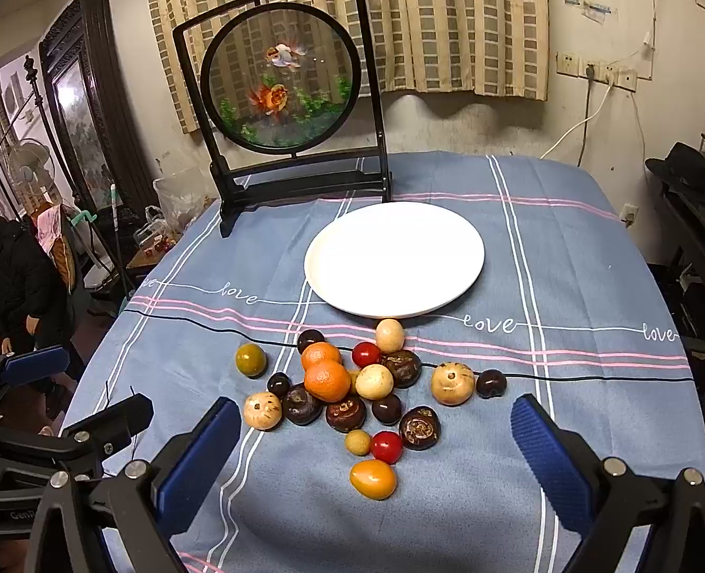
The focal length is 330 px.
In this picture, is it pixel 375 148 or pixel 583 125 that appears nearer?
pixel 375 148

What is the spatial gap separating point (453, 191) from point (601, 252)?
296 millimetres

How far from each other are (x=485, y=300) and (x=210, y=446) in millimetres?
382

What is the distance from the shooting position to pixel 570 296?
363mm

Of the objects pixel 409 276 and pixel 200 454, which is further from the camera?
pixel 409 276

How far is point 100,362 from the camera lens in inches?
17.25

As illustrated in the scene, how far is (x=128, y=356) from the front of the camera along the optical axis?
441mm

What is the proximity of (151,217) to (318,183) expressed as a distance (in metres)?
1.22

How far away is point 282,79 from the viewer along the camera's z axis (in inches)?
19.17

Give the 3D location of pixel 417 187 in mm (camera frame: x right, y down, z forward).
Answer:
(127, -200, 623)

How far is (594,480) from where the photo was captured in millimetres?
53

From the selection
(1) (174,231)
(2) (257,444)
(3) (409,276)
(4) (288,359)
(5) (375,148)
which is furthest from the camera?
(1) (174,231)

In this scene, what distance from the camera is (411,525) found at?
0.23m

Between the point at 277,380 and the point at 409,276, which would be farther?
the point at 409,276

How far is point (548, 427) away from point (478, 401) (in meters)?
0.25

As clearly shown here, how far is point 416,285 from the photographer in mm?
437

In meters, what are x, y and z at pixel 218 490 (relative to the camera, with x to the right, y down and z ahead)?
(-0.148, 0.212, 0.276)

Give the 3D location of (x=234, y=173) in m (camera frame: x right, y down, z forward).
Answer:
(-0.251, -0.240, 0.632)

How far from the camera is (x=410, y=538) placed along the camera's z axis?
8.62 inches

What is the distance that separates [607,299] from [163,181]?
1.42 metres

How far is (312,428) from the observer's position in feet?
1.06

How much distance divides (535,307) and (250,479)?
0.39 metres

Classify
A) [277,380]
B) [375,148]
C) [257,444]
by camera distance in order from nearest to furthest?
1. [257,444]
2. [277,380]
3. [375,148]
